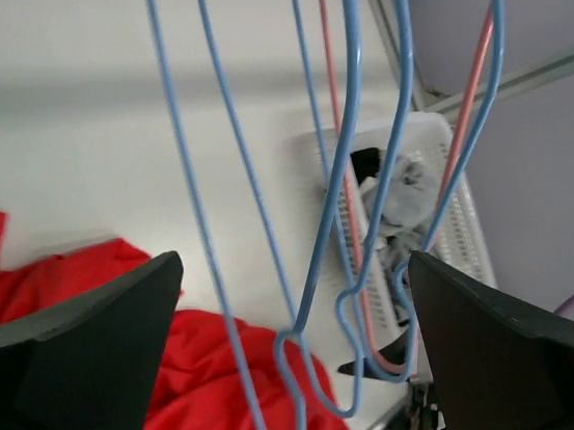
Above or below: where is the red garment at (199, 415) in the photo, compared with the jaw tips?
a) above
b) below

b

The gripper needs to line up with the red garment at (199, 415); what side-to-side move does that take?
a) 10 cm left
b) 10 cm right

a

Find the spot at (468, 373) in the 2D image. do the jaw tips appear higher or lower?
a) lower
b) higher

b

